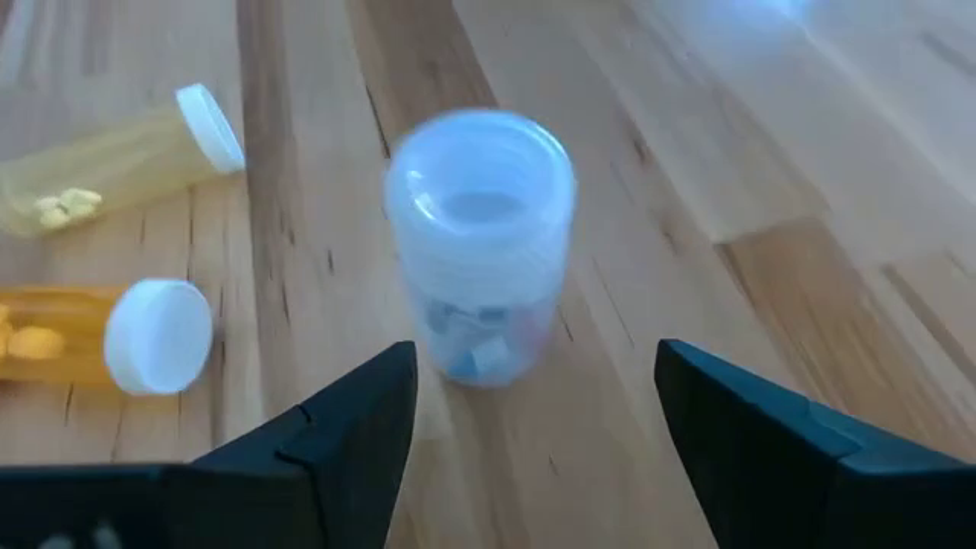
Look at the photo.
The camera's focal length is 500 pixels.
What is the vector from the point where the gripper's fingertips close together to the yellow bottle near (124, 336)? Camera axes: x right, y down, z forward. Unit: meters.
-0.090, -0.006, -0.005

